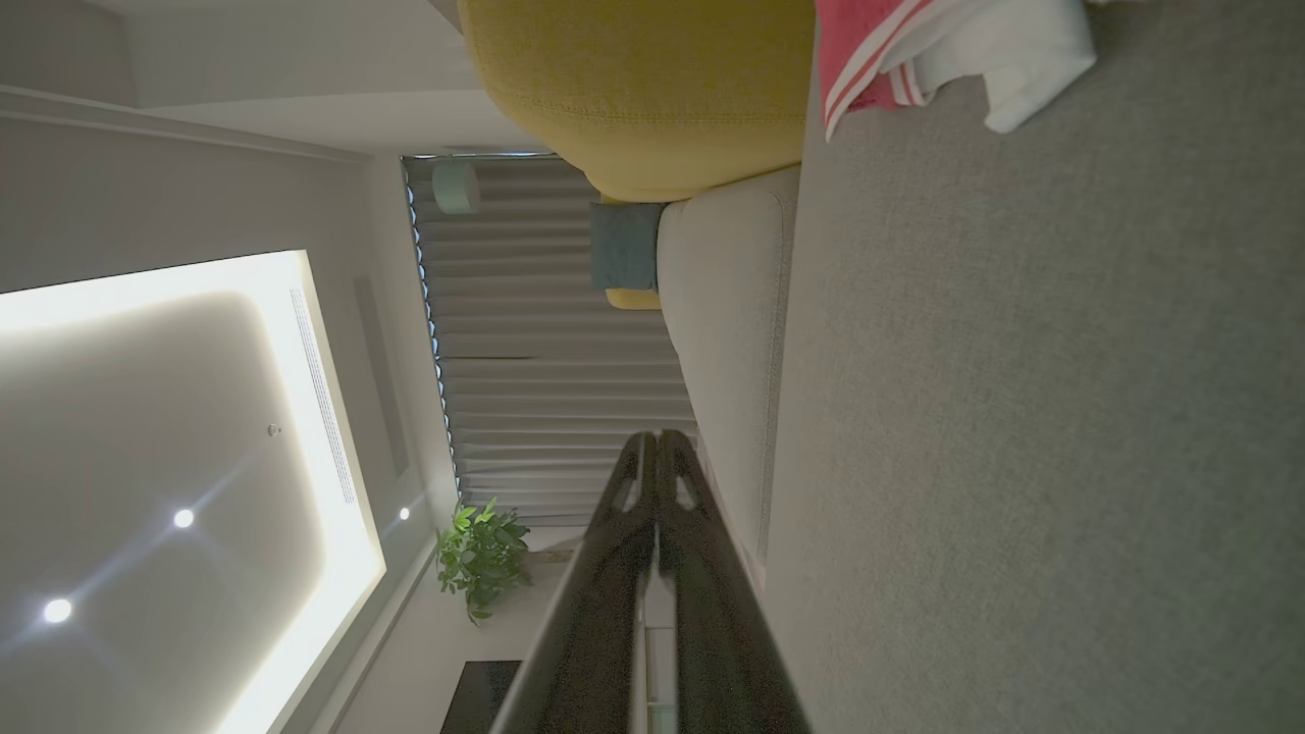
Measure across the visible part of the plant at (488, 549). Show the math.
True size ≈ 73.8 cm
Edges: (441, 587), (519, 525)
Size in the image = √((519 - 441)² + (587 - 525)²) = 100 px
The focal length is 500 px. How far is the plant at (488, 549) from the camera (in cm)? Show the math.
Depth = focal length · true size / size in the image = 500 · 73.8 / 100 = 369.0 cm
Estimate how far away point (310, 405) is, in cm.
304.2
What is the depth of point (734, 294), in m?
0.702
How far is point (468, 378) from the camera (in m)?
4.036
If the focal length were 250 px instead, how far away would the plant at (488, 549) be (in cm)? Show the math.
Depth = focal length · true size / size in the image = 250 · 73.8 / 100 = 184.5 cm
